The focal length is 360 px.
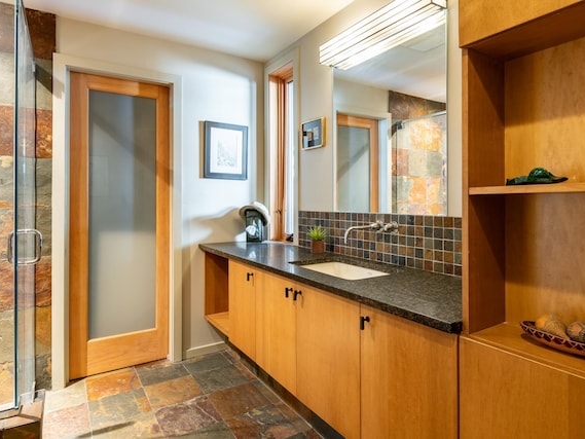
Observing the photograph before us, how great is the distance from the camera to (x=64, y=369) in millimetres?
2497

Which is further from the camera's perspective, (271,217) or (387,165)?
(271,217)

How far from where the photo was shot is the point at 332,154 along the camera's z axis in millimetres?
2500

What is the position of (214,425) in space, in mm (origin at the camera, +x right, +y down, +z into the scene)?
(-439, 1158, 2041)

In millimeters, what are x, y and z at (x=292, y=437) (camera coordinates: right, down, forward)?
(1, 1158, 1919)

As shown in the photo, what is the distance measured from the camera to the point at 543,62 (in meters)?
1.14

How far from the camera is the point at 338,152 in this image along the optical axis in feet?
8.08

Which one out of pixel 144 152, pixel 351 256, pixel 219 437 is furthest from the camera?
pixel 144 152

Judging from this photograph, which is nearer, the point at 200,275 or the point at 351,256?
the point at 351,256

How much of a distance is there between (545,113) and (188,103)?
247cm

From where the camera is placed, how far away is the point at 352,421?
152cm

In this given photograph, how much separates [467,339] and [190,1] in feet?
7.94

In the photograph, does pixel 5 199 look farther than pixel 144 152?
No

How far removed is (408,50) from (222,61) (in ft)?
5.63

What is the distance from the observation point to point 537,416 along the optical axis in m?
0.92

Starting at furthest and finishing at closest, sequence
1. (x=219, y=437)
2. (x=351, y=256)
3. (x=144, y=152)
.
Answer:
(x=144, y=152) > (x=351, y=256) > (x=219, y=437)

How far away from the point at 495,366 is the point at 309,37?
2.48 meters

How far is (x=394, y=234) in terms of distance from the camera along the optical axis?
2.02 metres

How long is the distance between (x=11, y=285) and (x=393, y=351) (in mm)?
2370

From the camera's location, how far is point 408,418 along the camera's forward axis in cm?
126

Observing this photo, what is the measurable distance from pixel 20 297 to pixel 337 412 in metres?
1.82

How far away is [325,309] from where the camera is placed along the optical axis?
1633 mm

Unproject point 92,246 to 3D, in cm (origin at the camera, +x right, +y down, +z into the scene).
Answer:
(-147, 20, 267)
